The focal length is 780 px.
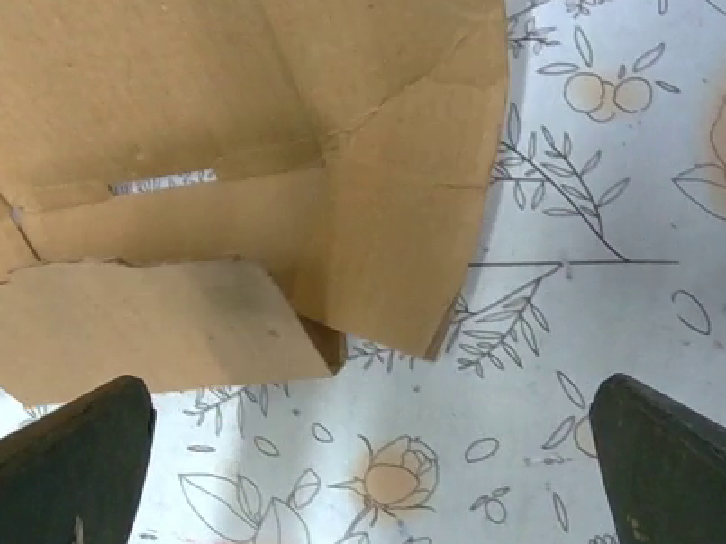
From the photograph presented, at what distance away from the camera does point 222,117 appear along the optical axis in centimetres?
19.4

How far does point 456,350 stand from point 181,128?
0.289 ft

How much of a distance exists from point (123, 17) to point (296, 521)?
124 millimetres

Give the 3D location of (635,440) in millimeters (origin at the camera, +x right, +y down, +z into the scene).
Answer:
(45, 28, 126)

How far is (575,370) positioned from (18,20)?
14.4 cm

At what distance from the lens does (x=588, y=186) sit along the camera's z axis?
17.5 cm

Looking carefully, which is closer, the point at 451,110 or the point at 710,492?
the point at 710,492

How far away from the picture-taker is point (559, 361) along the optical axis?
17.3cm

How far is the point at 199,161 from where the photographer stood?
0.21m

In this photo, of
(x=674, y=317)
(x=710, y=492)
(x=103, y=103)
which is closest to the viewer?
(x=710, y=492)

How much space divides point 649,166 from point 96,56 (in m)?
0.13

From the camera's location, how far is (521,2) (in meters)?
0.18

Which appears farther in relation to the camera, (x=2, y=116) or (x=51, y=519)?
(x=2, y=116)

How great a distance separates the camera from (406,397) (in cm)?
18.4

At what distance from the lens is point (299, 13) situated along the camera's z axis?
17.1cm

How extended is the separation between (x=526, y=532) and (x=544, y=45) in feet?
0.36

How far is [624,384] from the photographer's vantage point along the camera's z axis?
13.5cm

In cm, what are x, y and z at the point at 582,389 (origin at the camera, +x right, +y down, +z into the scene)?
(4.9, 2.6, 17.1)

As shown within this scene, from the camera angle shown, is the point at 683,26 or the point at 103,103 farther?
the point at 103,103

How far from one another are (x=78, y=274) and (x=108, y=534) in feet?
0.22

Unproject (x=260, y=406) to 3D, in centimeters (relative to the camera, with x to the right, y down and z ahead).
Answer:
(-2.6, 3.4, 19.7)

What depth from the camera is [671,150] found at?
170 mm

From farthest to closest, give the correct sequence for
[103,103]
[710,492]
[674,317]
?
[103,103] → [674,317] → [710,492]
